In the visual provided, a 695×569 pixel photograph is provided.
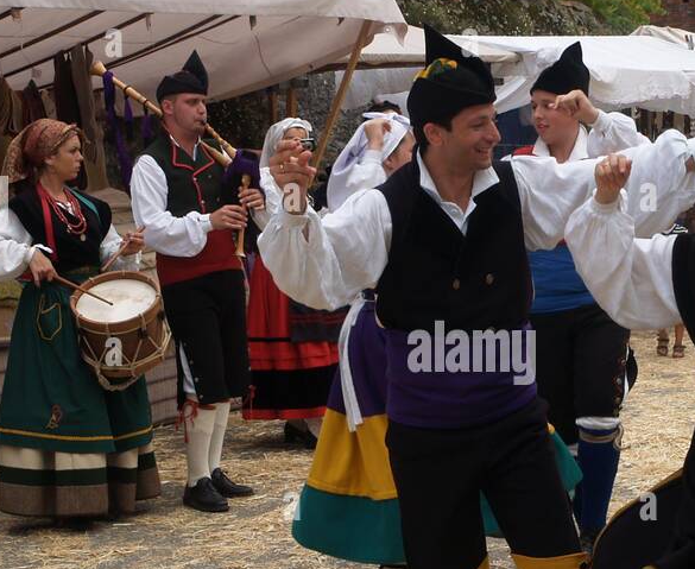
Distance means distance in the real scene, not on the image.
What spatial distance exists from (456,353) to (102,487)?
3393 mm

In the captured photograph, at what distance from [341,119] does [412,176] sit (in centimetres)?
1003

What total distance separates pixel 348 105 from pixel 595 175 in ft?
31.8

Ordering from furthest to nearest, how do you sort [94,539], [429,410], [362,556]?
[94,539] → [362,556] → [429,410]

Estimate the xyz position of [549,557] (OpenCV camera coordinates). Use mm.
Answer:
(524, 710, 3848)

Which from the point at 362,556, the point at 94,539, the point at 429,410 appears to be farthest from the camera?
the point at 94,539

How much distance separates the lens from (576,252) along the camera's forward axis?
147 inches

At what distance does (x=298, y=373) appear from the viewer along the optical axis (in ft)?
27.2

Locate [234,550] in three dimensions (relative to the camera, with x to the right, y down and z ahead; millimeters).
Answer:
(-484, 1138, 6419)

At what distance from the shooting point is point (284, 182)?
366cm

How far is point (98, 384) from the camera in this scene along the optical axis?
691cm

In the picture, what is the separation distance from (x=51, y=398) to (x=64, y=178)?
0.99 meters

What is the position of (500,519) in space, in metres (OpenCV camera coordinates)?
(0.40, 0.62, 3.92)

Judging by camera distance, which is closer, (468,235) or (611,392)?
(468,235)

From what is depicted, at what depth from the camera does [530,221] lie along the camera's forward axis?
4.02m

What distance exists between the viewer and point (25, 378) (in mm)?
6864

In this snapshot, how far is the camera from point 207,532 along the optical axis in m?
6.78

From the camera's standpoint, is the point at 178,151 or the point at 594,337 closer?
the point at 594,337

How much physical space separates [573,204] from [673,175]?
1.11 feet

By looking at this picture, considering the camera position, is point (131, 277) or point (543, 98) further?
point (131, 277)

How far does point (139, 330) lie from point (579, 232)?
137 inches

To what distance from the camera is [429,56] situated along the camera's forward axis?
4079 mm

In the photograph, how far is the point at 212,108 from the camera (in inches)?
504
